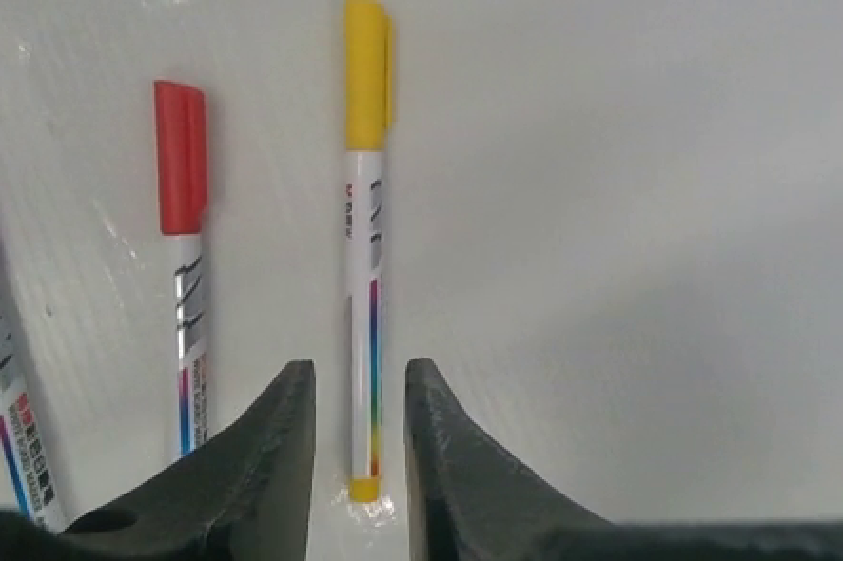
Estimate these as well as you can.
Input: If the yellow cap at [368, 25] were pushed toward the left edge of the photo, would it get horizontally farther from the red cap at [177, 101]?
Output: no
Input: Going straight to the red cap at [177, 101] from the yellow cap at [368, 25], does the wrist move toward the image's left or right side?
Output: left
